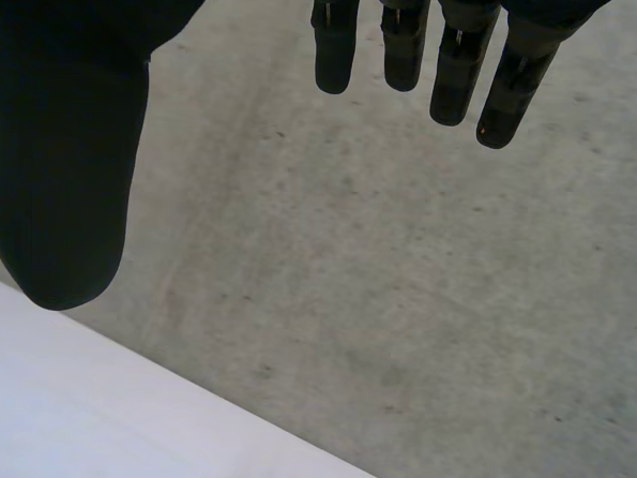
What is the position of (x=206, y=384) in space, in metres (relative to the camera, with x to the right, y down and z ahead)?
(-0.184, 0.238, 0.689)

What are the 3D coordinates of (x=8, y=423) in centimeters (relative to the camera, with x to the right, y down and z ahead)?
(-35.2, 20.9, 47.3)

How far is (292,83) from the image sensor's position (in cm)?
65.9

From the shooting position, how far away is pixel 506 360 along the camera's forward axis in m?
0.637

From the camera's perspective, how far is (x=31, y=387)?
0.532 meters

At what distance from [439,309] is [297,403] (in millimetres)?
271

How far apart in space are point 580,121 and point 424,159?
0.754 ft

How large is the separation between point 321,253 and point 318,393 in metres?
0.224

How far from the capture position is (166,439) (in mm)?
560

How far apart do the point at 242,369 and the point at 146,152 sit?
1.270 ft

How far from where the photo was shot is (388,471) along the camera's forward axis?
2.177 feet

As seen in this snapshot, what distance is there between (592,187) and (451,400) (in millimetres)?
381

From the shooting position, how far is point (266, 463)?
0.597 m

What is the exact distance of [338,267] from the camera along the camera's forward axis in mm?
660

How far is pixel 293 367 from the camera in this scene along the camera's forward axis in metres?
0.674

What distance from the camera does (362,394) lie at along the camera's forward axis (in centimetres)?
66.3

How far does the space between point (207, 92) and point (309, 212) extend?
254 mm

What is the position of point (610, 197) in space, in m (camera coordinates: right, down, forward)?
(0.427, -0.060, 0.610)
